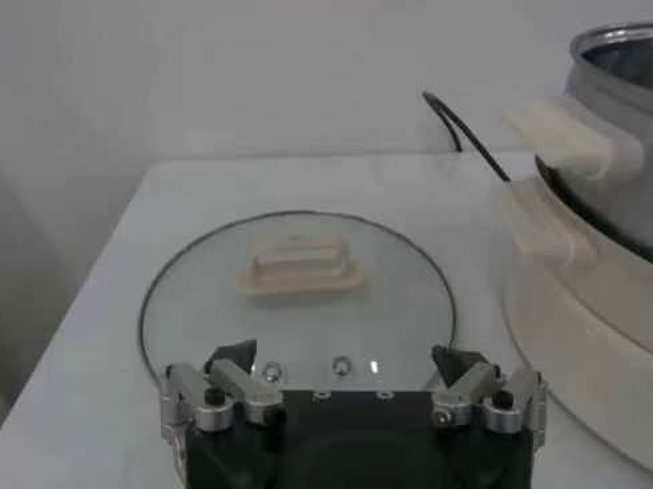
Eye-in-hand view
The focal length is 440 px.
Looking through the camera, pixel column 45, row 222 is about 25.9 inches away.
Measured from the camera, pixel column 456, row 304 is 15.8 inches away.
Between pixel column 415, row 188 and pixel column 539, row 314, the one closer to the camera is pixel column 539, row 314.
Of pixel column 643, row 231 and pixel column 387, row 83, the more remote from the camera is pixel column 387, row 83.
By my estimate, pixel column 220, row 57 is 21.7 inches from the camera.
